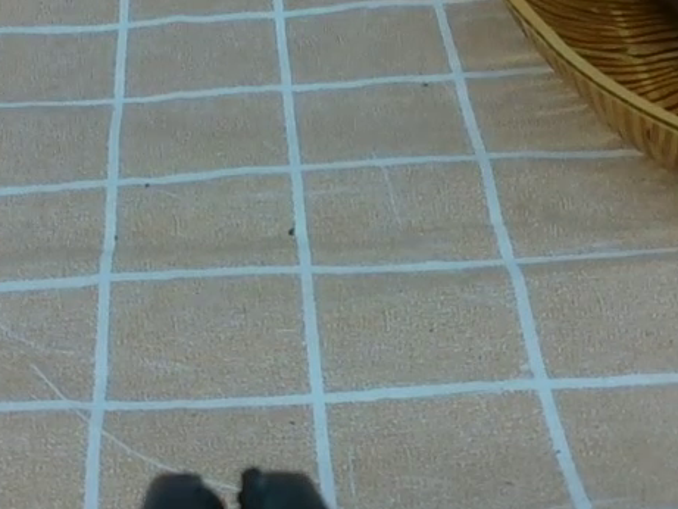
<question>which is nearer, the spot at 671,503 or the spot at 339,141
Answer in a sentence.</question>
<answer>The spot at 671,503 sits closer.</answer>
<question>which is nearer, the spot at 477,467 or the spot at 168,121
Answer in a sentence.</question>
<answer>The spot at 477,467 sits closer.</answer>
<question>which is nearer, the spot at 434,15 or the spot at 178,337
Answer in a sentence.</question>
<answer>The spot at 178,337 sits closer.</answer>
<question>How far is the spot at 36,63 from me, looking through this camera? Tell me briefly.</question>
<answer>About 386 millimeters.</answer>
